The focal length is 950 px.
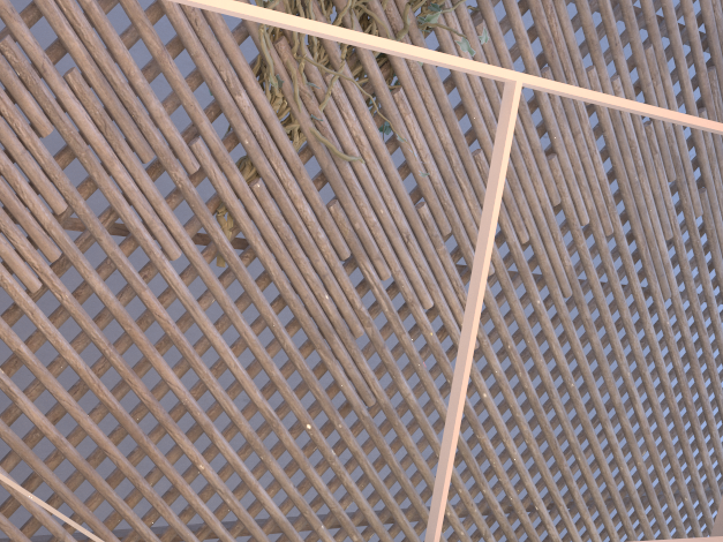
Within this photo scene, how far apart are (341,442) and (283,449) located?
8.7 inches

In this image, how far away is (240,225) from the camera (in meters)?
2.54

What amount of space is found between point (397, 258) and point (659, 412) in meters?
1.45

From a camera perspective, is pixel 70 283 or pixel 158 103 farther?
pixel 70 283

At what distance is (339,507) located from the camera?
9.22 ft

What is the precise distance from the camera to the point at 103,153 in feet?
7.53

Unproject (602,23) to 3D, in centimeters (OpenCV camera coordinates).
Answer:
(70, -67, 335)

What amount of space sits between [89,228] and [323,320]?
2.30ft

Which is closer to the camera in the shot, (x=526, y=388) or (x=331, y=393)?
(x=331, y=393)

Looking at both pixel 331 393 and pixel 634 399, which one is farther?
pixel 634 399

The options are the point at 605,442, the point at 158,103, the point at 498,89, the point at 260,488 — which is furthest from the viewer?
the point at 605,442

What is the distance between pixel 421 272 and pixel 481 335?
0.32 m

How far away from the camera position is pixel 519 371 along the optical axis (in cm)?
323

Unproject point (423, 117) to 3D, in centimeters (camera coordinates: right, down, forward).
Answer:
(16, -37, 286)

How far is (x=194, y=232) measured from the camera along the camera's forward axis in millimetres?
2516

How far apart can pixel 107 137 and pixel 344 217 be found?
2.23ft

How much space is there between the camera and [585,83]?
10.6 feet

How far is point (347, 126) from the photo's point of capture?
2719 mm

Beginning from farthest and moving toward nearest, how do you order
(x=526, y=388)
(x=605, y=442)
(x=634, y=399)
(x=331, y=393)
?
(x=605, y=442) → (x=634, y=399) → (x=526, y=388) → (x=331, y=393)

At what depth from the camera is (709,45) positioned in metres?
3.60

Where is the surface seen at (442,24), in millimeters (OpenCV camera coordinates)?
(189, -558, 2752)

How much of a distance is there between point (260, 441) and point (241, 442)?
1.60m

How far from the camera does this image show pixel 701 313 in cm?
379
